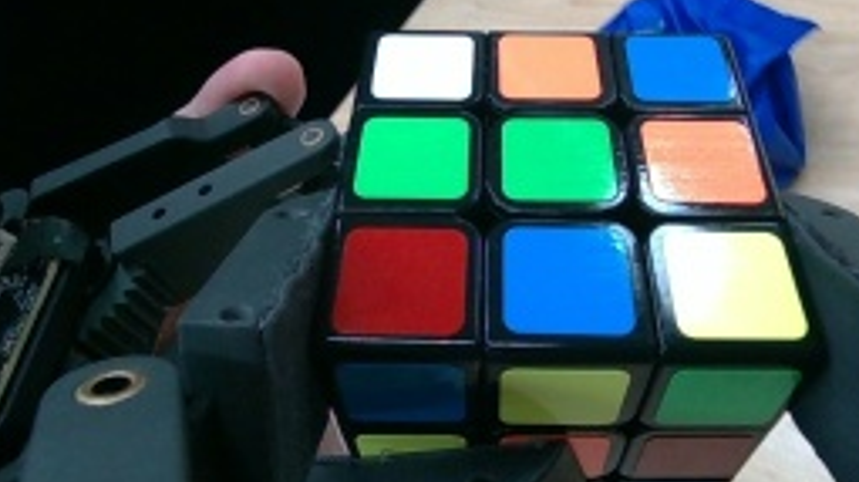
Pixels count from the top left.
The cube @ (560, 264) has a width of 5.2cm.
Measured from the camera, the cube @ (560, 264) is 8.1cm away.
